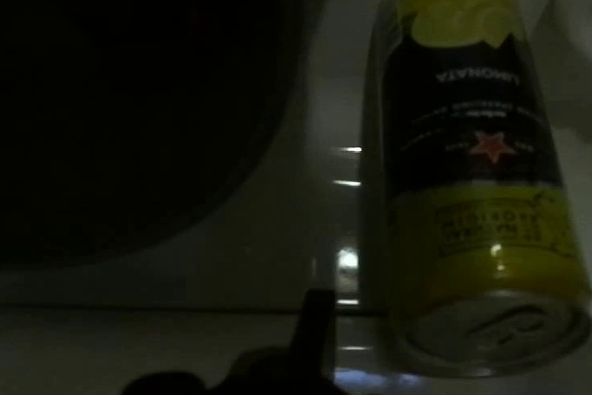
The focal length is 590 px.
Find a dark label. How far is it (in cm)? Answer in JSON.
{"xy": [464, 116], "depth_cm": 16.6}
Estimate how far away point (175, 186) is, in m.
0.131
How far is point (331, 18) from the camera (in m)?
0.247
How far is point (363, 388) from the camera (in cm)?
18.3
